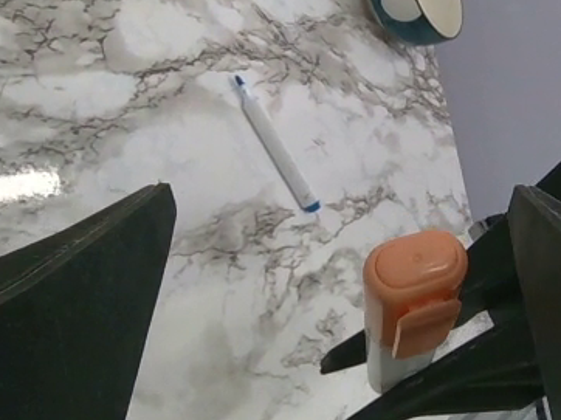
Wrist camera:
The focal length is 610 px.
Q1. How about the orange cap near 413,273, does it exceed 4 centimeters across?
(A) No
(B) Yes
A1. (A)

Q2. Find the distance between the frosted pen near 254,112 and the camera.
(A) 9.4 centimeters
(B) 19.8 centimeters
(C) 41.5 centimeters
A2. (C)

